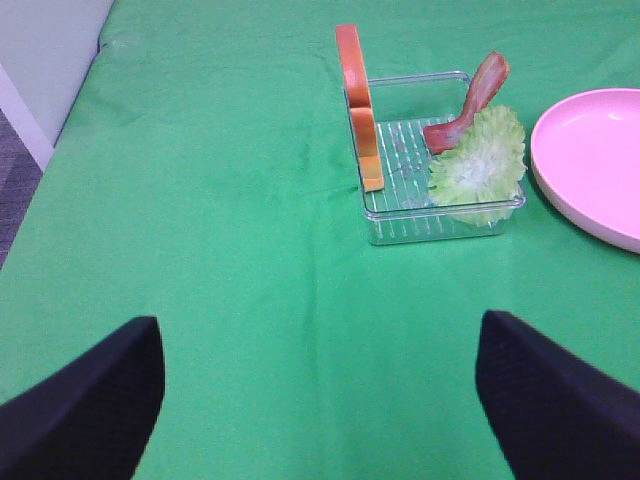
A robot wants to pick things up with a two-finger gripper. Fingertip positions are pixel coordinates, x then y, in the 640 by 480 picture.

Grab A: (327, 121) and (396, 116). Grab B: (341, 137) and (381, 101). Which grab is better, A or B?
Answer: A

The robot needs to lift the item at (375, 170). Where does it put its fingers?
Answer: [[329, 94], [384, 100]]

